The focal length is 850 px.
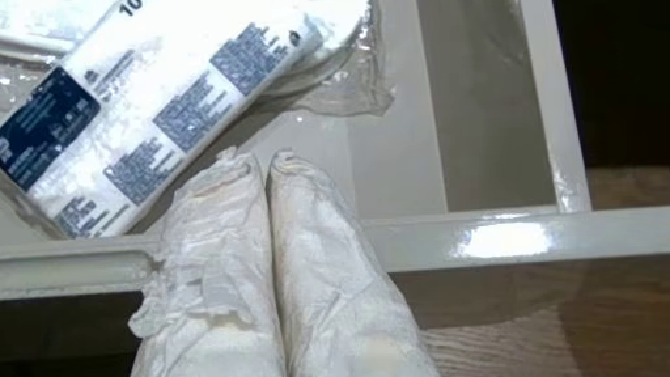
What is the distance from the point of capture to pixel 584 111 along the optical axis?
1.030 m

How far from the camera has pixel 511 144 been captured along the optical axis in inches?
17.72

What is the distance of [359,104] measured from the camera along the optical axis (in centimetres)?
56.3

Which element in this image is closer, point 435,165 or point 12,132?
point 12,132

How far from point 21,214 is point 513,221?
0.313m

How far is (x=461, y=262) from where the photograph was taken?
330 millimetres

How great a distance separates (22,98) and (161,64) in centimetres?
11.0

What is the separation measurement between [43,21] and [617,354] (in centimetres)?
71.3

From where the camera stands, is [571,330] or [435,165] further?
[571,330]

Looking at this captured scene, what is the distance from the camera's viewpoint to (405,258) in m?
0.324

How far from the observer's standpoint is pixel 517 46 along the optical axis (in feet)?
1.409

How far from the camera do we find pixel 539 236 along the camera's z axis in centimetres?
34.0

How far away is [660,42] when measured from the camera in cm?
106.8

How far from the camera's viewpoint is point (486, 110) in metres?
0.479

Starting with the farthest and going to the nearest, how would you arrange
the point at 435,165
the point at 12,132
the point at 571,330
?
1. the point at 571,330
2. the point at 435,165
3. the point at 12,132

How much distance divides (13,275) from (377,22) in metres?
0.330

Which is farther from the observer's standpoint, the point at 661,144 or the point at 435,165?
the point at 661,144

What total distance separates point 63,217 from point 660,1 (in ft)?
2.753

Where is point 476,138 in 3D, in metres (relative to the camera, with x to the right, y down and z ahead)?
(0.077, -0.027, 0.495)

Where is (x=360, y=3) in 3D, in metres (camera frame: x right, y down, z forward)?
(0.013, -0.113, 0.537)

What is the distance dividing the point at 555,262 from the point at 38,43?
1.125 feet

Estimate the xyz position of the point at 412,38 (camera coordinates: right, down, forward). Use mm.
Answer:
(49, -98, 582)

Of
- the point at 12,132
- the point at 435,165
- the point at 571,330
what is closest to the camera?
the point at 12,132
